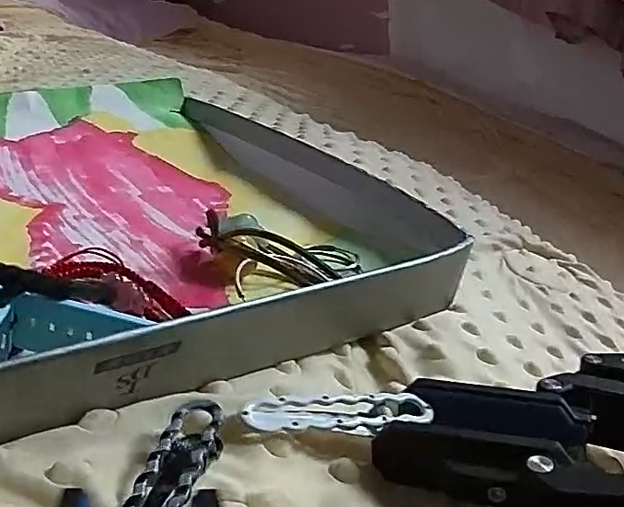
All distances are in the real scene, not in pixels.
Checking: how far is point (173, 453) from point (187, 19)?
=> approx. 1.504 meters
How far from the camera would you say point (398, 488) is?
=> approx. 0.143 meters
Find the distance between point (418, 142) and point (522, 158).
=> approx. 0.203 meters
